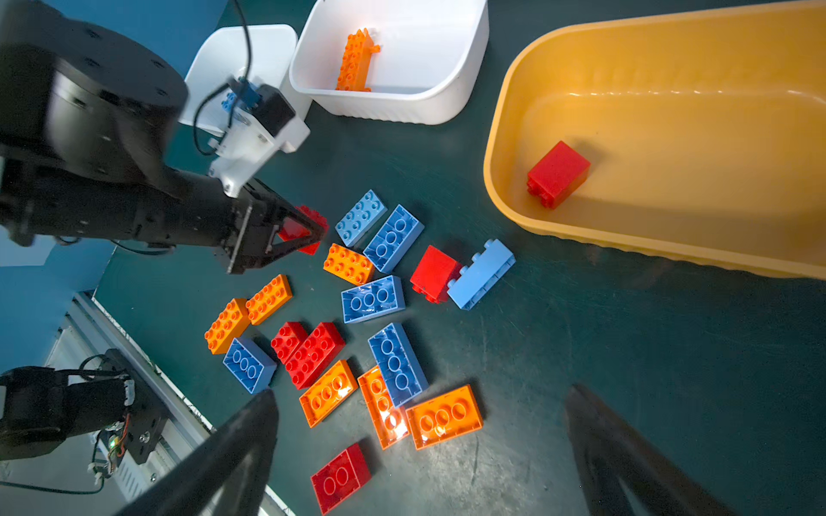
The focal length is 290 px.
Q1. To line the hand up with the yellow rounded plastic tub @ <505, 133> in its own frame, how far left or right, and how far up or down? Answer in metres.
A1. Right by 0.082 m, up by 0.057 m.

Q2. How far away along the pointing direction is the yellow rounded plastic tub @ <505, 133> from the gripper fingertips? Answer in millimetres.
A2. 215 mm.

